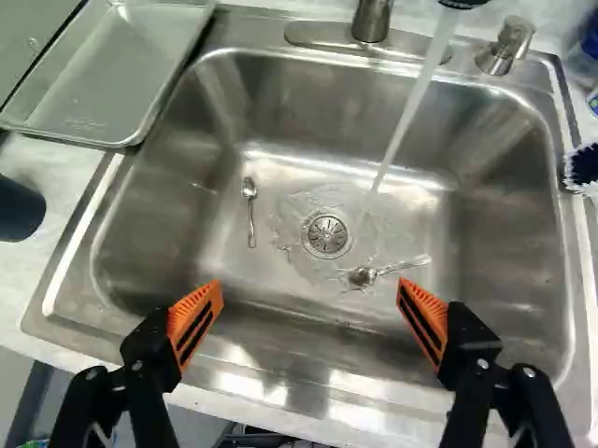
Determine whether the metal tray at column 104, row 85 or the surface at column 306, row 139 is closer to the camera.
metal tray at column 104, row 85

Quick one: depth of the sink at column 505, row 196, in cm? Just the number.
34.2

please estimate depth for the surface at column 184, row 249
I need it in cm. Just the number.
39.9

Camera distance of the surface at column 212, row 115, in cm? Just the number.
40.0

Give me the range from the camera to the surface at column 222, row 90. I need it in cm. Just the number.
38.9

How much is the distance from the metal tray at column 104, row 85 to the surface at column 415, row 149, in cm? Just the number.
54.0

